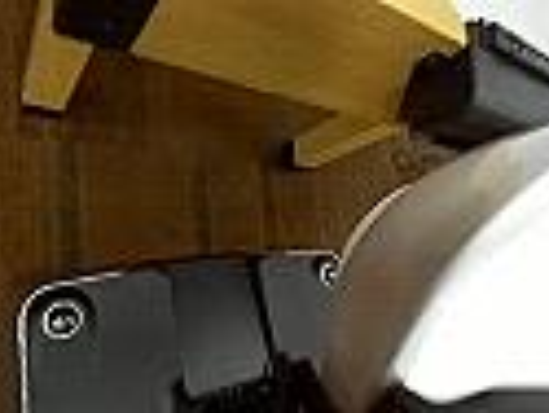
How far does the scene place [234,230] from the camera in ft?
3.55

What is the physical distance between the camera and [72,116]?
2.917 feet

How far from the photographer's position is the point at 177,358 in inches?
25.85

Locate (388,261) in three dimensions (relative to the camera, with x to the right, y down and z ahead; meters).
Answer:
(0.033, 0.016, 0.117)

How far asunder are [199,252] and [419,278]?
0.95m

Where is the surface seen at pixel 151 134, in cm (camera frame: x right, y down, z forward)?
(-30.8, -18.2, 98.9)

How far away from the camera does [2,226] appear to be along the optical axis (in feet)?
2.58

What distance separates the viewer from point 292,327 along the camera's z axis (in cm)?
80.0

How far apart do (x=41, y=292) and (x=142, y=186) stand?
417mm

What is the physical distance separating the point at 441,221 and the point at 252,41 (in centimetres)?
22.6

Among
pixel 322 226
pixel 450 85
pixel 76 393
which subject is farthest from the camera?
pixel 322 226

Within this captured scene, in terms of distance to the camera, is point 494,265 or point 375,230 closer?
point 375,230

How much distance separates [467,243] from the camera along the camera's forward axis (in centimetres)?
9.9

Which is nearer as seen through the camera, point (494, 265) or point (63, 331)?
point (494, 265)

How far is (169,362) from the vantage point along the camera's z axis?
64.8 cm

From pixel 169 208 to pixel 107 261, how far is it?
0.19 metres

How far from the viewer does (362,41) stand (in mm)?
296

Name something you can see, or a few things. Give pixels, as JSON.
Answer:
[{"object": "white bowl", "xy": [511, 274]}]
